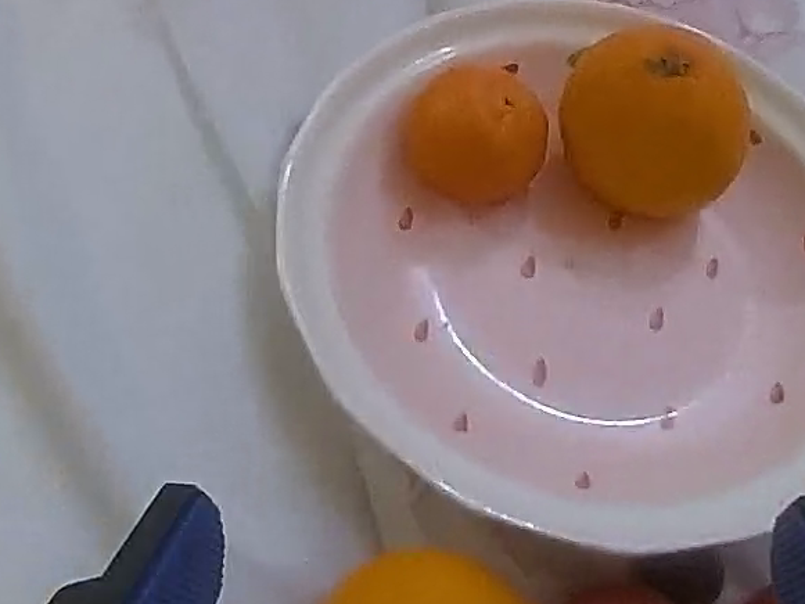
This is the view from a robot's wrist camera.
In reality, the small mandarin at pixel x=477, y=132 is 5 cm wide.
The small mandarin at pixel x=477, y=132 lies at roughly 25 cm from the camera.
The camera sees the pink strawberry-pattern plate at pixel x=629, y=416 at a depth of 24 cm.
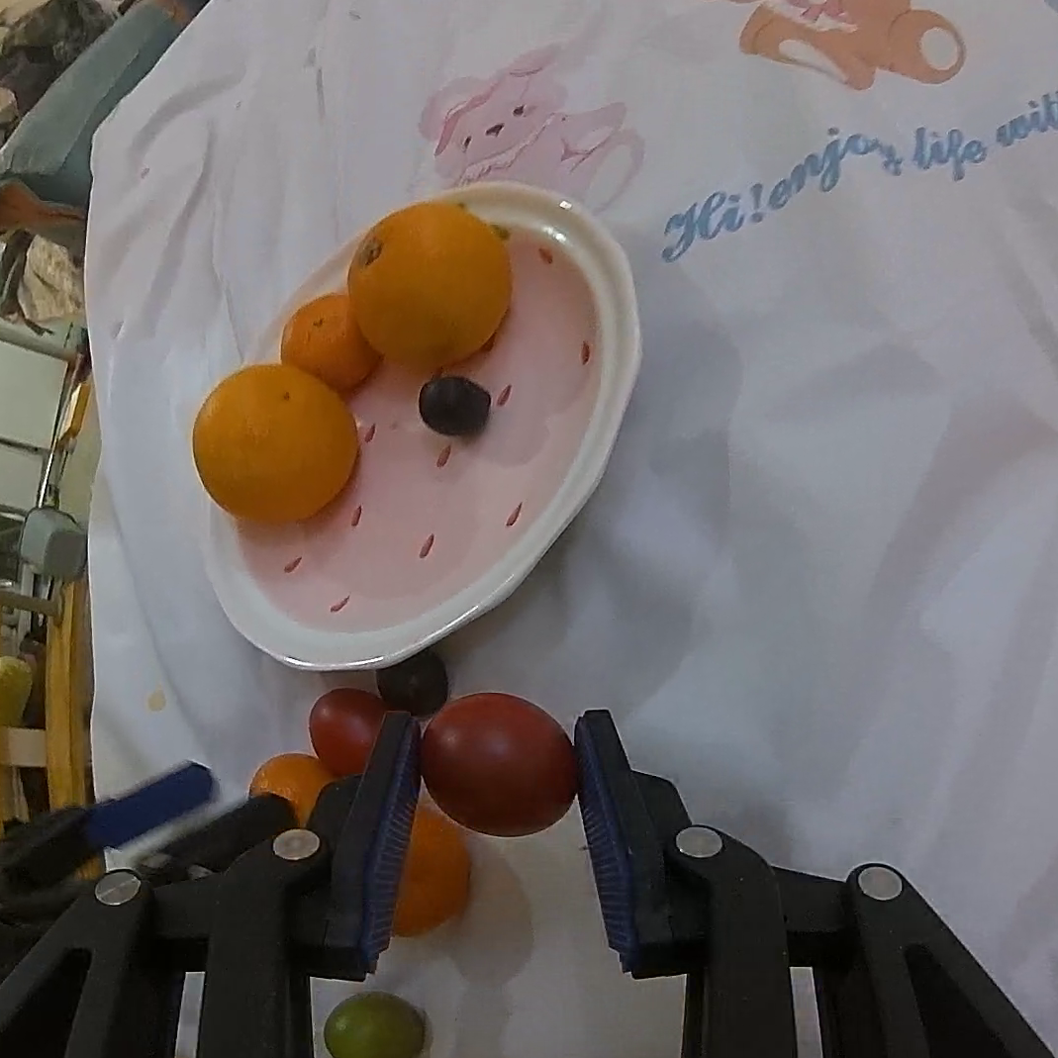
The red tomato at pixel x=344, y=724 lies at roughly 19 cm from the camera.
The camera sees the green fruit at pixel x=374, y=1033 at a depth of 15 cm.
